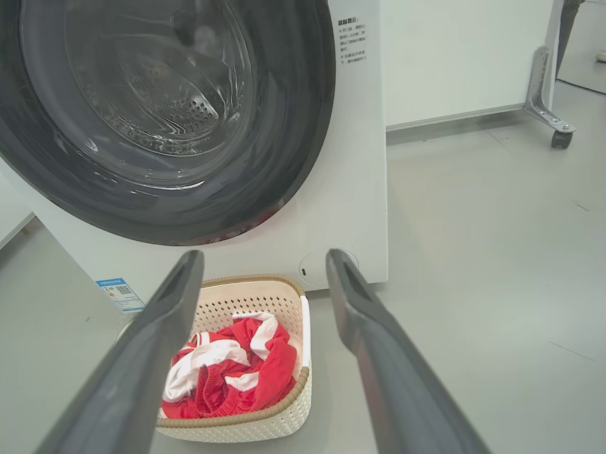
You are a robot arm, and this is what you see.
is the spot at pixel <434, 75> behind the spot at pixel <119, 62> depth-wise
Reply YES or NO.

YES

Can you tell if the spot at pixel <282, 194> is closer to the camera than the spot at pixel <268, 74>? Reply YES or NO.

NO

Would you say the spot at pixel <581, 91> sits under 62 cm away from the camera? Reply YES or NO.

NO

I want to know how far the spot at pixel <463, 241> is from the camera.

Approximately 68.9 cm

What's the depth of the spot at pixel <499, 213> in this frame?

Approximately 73.5 cm

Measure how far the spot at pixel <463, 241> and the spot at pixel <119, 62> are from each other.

Approximately 70.4 cm

